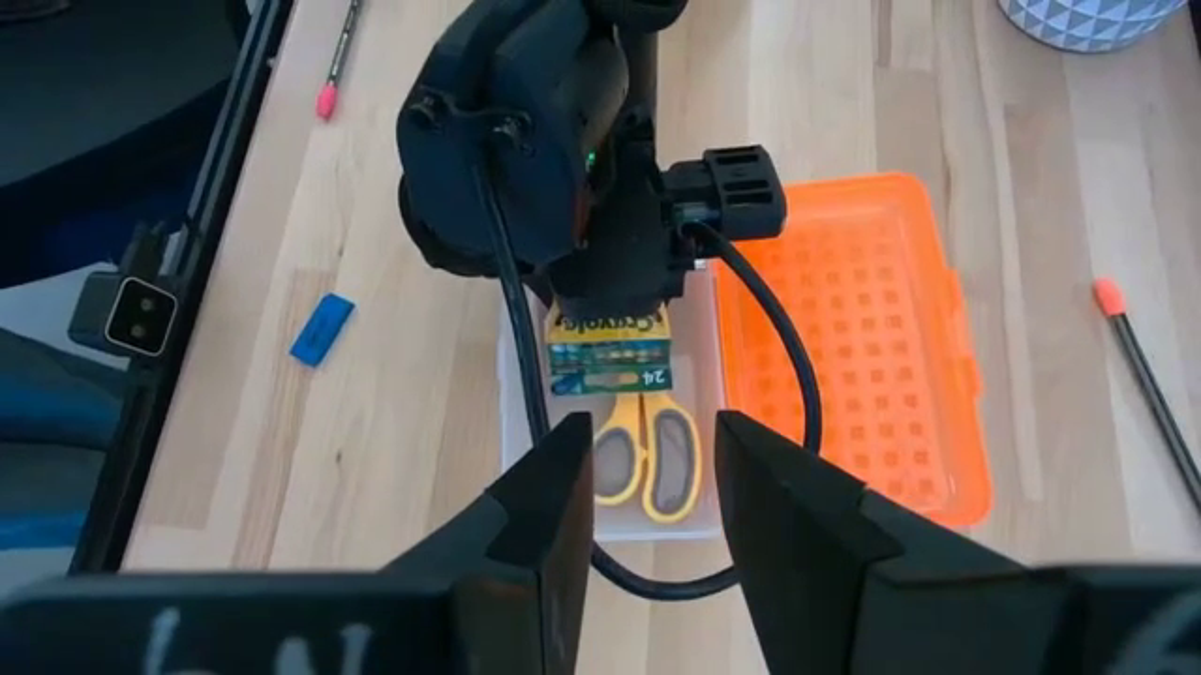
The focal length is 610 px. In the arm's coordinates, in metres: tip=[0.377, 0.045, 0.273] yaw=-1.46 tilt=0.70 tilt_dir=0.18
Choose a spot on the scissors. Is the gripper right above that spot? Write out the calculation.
Scissors: pixel (648, 439)
Spot straight below the gripper: (639, 519)
Offset right in the picture ≈ 0.006 m
Offset up in the picture ≈ 0.048 m
Picture right, in the arm's axes = (cos(yaw), sin(yaw)) = (cos(-1.46), sin(-1.46)) = (0.111, -0.994)
Picture up, in the arm's axes = (-sin(yaw), cos(yaw)) = (0.994, 0.111)
Move = offset right * picture right + offset up * picture up = 0.006 * (0.111, -0.994) + 0.048 * (0.994, 0.111) = (0.048, -0.001) m
Goal = tip + move = (0.377, 0.045) + (0.048, -0.001) = (0.425, 0.044) m
Distance to move = sqrt(0.048^2 + (-0.001)^2) = 0.048 m
Lined up (within 0.02 m)? 0.048 >= 0.02, so no
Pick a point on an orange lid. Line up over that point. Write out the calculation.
Orange lid: pixel (856, 272)
Spot straight below the gripper: (639, 519)
Offset right in the picture ≈ 0.145 m
Offset up in the picture ≈ 0.157 m
Picture right, in the arm's axes = (cos(yaw), sin(yaw)) = (cos(-1.46), sin(-1.46)) = (0.111, -0.994)
Picture up, in the arm's axes = (-sin(yaw), cos(yaw)) = (0.994, 0.111)
Move = offset right * picture right + offset up * picture up = 0.145 * (0.111, -0.994) + 0.157 * (0.994, 0.111) = (0.172, -0.127) m
Goal = tip + move = (0.377, 0.045) + (0.172, -0.127) = (0.549, -0.082) m
Distance to move = sqrt(0.172^2 + (-0.127)^2) = 0.214 m
Lined up before moving (within 0.02 m)? 0.214 >= 0.02, so no
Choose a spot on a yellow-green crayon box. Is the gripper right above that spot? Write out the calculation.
Yellow-green crayon box: pixel (607, 353)
Spot straight below the gripper: (639, 519)
Offset right in the picture ≈ -0.018 m
Offset up in the picture ≈ 0.092 m
Picture right, in the arm's axes = (cos(yaw), sin(yaw)) = (cos(-1.46), sin(-1.46)) = (0.111, -0.994)
Picture up, in the arm's axes = (-sin(yaw), cos(yaw)) = (0.994, 0.111)
Move = offset right * picture right + offset up * picture up = -0.018 * (0.111, -0.994) + 0.092 * (0.994, 0.111) = (0.089, 0.028) m
Goal = tip + move = (0.377, 0.045) + (0.089, 0.028) = (0.466, 0.073) m
Distance to move = sqrt(0.089^2 + 0.028^2) = 0.093 m
Lined up (within 0.02 m)? 0.093 >= 0.02, so no
